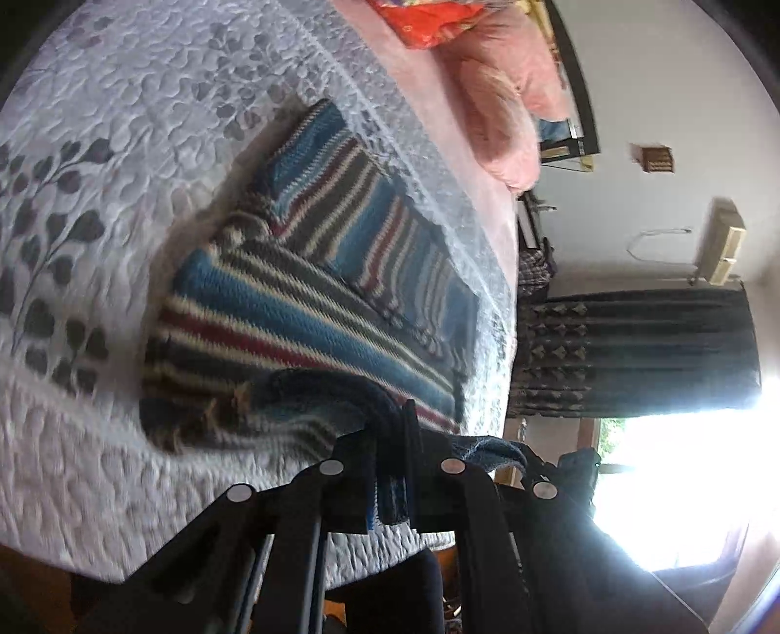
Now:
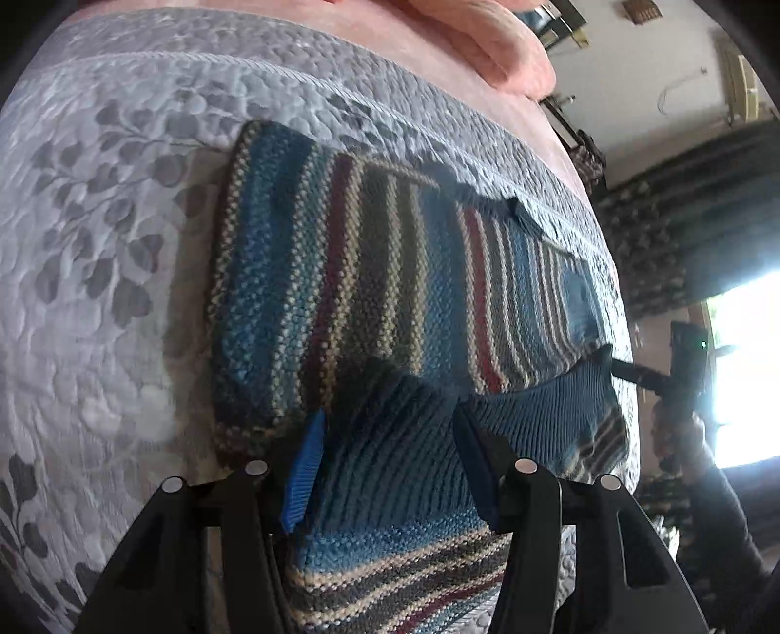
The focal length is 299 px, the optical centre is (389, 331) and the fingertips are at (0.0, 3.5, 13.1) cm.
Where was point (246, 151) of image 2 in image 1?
[318, 110]
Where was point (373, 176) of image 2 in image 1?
[361, 157]
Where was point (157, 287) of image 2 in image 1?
[249, 135]
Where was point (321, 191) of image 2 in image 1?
[336, 147]
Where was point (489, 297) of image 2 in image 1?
[386, 256]
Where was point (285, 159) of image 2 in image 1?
[331, 125]
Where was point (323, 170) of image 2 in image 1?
[343, 140]
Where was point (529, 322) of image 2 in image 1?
[411, 284]
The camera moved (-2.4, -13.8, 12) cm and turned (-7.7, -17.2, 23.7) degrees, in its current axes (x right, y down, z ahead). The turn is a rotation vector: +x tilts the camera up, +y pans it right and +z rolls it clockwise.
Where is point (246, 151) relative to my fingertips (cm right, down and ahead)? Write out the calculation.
In image 1: (318, 110)
Lens distortion: too large to triangulate
Depth: about 12.7 cm
Right of the camera: about -7.8 cm
Down from the camera: about -9.7 cm
From the fingertips = (right, down, depth) - fingertips = (-7.8, -9.7, 12.7) - (0.0, 3.5, 13.1) = (-7.8, -13.2, -0.4) cm
Between the fingers? no
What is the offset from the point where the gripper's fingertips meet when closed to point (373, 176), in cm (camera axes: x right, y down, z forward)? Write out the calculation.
In image 1: (361, 157)
Lens distortion: too large to triangulate
Depth: about 18.0 cm
Right of the camera: about -1.1 cm
Down from the camera: about -10.3 cm
From the fingertips = (right, down, depth) - fingertips = (-1.1, -10.3, 18.0) - (0.0, 3.5, 13.1) = (-1.1, -13.8, 4.9) cm
Between the fingers? no
